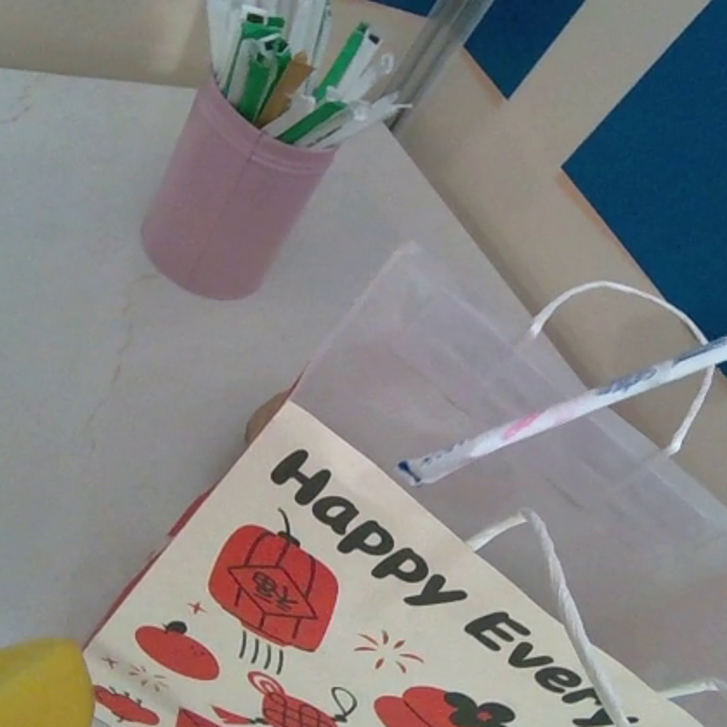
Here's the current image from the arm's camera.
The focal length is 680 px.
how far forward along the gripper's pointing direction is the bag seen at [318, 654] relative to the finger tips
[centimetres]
11.1 centimetres

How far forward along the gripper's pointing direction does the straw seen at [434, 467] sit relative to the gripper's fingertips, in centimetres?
11.5 centimetres

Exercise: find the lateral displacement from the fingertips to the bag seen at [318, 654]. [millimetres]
left: 37 millimetres

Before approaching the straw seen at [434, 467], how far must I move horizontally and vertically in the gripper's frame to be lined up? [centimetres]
right: 0.3 centimetres and down: 3.4 centimetres

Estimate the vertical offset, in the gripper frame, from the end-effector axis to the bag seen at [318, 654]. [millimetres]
down: 109 millimetres

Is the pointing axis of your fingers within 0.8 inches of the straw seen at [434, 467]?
no

